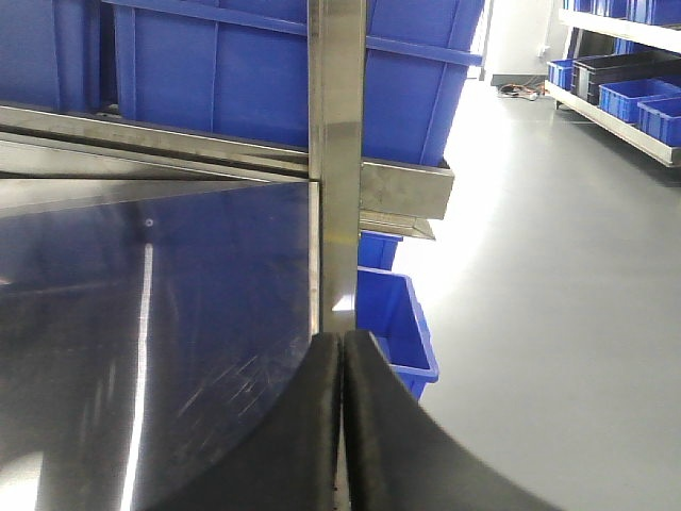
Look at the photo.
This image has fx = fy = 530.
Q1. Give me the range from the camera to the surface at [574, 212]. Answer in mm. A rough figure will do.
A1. 2515 millimetres

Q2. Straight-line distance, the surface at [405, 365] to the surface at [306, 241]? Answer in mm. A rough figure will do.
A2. 683 millimetres

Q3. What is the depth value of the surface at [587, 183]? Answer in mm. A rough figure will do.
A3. 2845 millimetres

